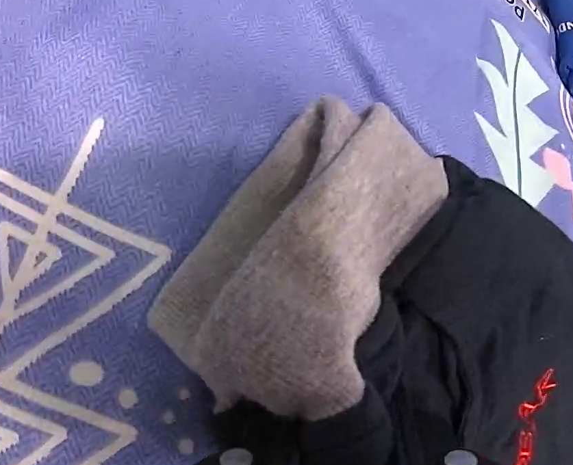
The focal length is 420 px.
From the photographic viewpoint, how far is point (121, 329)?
10.8 cm

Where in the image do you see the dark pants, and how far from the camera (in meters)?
(506, 319), 0.119 meters

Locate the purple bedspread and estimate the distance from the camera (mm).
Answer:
(34, 80), 114 mm

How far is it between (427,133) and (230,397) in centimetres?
16.0

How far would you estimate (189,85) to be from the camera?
0.14 m

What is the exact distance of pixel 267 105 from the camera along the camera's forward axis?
0.508ft

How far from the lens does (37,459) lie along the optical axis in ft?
0.27

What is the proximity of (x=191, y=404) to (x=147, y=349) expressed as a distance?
0.02 meters

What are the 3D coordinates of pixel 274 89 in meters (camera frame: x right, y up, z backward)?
(-0.006, 0.056, -0.158)

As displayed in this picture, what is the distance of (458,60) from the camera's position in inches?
9.16

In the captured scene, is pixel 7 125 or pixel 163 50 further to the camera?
pixel 163 50

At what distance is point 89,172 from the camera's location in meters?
0.12

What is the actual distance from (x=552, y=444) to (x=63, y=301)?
0.612 ft

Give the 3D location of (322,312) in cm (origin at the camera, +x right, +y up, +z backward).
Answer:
(0.7, -1.6, -8.6)

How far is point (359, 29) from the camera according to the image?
0.633ft

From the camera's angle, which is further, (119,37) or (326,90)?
(326,90)

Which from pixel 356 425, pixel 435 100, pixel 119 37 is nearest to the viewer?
pixel 356 425

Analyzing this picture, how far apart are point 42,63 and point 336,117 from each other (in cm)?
10.0

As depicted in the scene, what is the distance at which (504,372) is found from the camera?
0.12 metres
